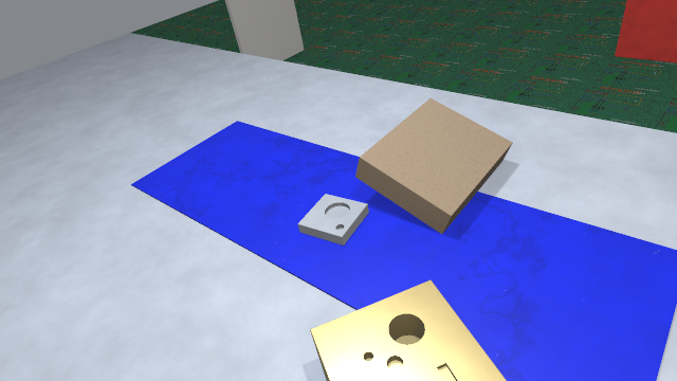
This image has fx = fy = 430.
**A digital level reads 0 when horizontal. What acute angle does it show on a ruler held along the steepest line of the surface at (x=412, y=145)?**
roughly 20 degrees

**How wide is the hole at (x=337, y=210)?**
roughly 3 centimetres

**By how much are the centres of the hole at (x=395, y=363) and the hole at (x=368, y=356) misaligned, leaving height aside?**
roughly 2 centimetres

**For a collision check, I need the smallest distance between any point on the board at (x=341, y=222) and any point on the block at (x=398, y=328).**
roughly 15 centimetres

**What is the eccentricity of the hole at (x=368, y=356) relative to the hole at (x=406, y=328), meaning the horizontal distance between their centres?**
roughly 4 centimetres

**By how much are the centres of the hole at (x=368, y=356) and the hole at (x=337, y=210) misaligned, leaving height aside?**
roughly 24 centimetres

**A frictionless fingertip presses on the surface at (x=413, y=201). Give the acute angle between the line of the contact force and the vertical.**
roughly 90 degrees

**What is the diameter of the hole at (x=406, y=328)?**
roughly 3 centimetres

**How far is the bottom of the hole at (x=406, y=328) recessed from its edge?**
roughly 3 centimetres

